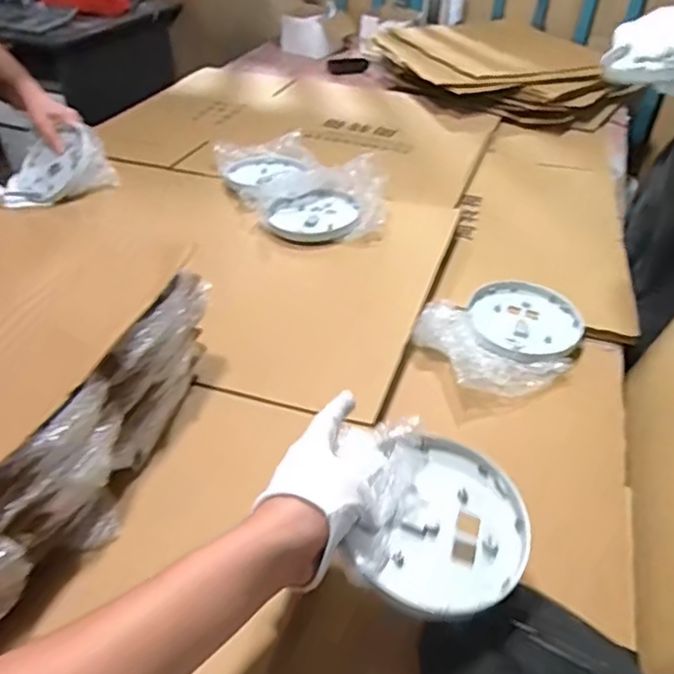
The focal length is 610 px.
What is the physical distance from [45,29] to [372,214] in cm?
117.4

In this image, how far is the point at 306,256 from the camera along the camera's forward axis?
0.839 m

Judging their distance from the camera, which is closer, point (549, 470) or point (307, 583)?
point (307, 583)

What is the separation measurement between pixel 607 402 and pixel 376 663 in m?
0.381

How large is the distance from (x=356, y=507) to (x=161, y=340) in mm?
251

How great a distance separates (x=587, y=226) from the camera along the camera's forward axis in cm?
94.5

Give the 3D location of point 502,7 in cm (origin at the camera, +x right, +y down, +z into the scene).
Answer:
(43.1, -86.0, 159.1)

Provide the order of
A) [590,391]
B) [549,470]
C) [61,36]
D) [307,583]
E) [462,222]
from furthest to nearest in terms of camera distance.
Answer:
1. [61,36]
2. [462,222]
3. [590,391]
4. [549,470]
5. [307,583]

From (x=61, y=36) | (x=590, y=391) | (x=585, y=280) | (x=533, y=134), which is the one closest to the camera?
(x=590, y=391)

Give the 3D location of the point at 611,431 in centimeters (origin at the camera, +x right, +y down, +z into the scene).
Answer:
(28.8, 9.9, 64.0)

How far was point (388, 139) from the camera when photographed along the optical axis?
1144mm

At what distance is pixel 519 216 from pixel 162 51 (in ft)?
4.195

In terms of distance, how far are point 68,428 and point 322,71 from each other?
1.266 m

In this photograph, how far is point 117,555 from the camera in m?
0.500

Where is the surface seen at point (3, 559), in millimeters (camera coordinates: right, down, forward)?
(-220, 146, 402)

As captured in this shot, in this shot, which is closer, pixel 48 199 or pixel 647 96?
pixel 48 199

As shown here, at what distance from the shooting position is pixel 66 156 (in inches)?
38.32

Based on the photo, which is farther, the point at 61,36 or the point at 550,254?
the point at 61,36

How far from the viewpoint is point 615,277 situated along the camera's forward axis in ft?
2.724

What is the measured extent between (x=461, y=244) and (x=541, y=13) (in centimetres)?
102.5

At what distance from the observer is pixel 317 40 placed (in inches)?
60.99

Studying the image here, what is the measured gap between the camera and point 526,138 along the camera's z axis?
1.185 metres

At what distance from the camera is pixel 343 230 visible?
2.837 feet
